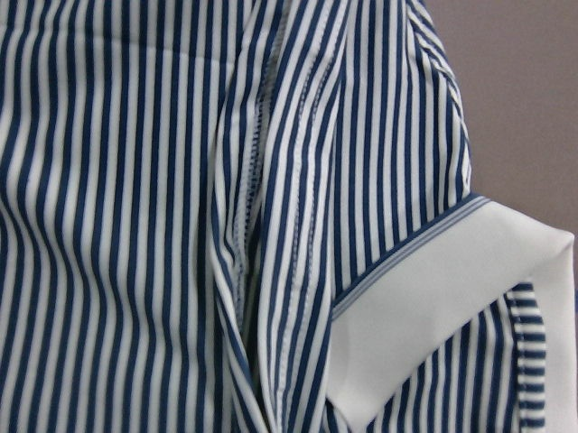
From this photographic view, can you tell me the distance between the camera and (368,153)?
173mm

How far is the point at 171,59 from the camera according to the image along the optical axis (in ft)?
0.536

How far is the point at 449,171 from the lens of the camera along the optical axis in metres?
0.175

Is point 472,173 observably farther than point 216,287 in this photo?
Yes

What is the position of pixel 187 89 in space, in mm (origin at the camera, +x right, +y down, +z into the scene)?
(-40, -49, 163)

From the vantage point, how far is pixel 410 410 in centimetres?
16.5

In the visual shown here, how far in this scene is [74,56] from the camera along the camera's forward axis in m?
0.156

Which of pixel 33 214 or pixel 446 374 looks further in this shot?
pixel 446 374

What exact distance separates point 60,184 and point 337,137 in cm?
10.7

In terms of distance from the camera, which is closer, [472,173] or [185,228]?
[185,228]

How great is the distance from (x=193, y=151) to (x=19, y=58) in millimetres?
71

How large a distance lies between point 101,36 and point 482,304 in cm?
17.9

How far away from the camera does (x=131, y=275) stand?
5.89 inches

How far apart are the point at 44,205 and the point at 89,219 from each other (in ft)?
0.051

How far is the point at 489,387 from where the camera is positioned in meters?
0.166

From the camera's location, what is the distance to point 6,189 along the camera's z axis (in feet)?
0.475

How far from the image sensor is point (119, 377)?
149mm

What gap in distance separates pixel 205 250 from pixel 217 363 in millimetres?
42

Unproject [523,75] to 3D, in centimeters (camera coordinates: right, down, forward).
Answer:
(11.0, -6.6, 19.7)

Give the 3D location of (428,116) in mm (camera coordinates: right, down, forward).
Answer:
(59, -42, 178)

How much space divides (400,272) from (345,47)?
0.316 feet
